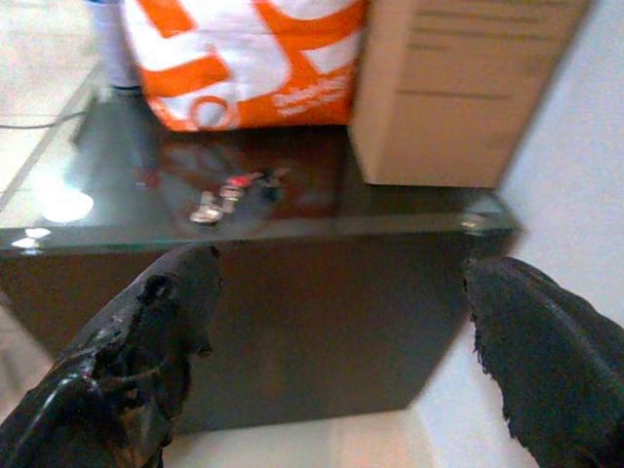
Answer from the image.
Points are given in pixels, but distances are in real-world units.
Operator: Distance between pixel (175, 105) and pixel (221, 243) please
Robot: around 231 mm
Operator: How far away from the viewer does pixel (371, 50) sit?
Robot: around 468 mm
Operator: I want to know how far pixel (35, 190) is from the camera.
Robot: around 456 mm
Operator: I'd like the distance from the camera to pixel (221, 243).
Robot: around 415 mm
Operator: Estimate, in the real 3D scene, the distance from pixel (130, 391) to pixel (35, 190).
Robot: around 495 mm
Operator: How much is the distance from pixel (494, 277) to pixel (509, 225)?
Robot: around 429 mm
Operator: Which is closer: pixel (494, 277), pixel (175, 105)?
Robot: pixel (494, 277)
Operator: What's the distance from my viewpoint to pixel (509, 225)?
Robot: around 470 mm
